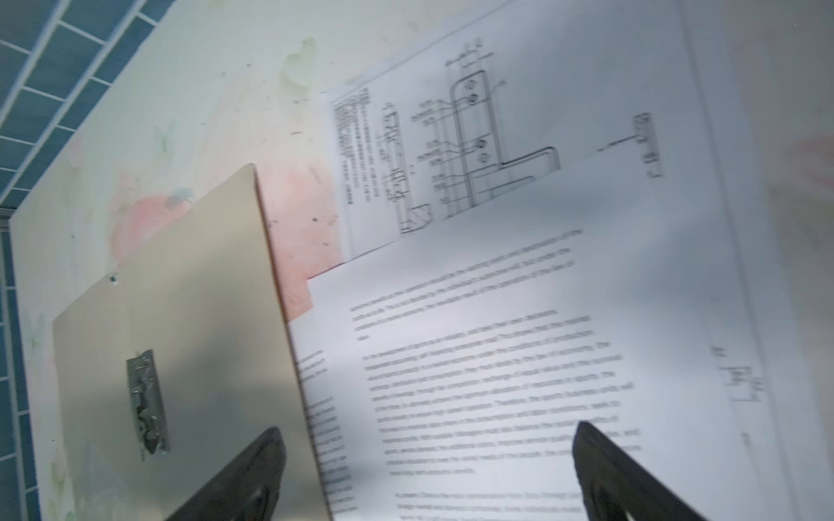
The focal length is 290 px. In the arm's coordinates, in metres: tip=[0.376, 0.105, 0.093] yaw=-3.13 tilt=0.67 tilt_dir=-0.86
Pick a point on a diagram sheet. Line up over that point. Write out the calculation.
Diagram sheet: pixel (496, 135)
Where the gripper would land: (483, 370)
Gap right in the image ≈ 0.009 m
Gap up in the image ≈ 0.123 m
Image right, in the arm's axes = (cos(yaw), sin(yaw)) = (cos(-3.13), sin(-3.13)) = (-1.000, -0.012)
Image up, in the arm's axes = (-sin(yaw), cos(yaw)) = (0.012, -1.000)
Move = gap right · image right + gap up · image up = 0.009 · (-1.000, -0.012) + 0.123 · (0.012, -1.000) = (-0.008, -0.123) m
Target = tip + move = (0.376, 0.105) + (-0.008, -0.123) = (0.368, -0.018) m
Length of the move = √((-0.008)² + (-0.123)²) = 0.123 m
Lined up to begin with (within 0.02 m)? 0.123 ≥ 0.02, so no
